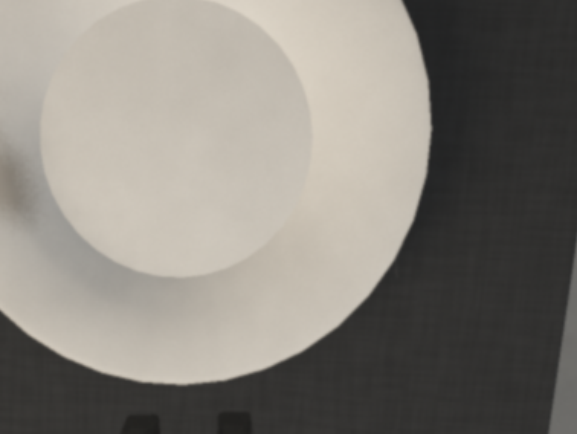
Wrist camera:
The distance between the camera and point x=179, y=378 comes out to 203 millimeters.
The distance between the camera and the plate at x=176, y=132 comes out to 208 millimeters.
The distance between the camera and point x=196, y=217 comes out to 211 millimeters.
The distance between the camera and point x=193, y=202 comes out to 210 millimeters.
The distance between the camera and point x=269, y=68 comes out to 209 millimeters.
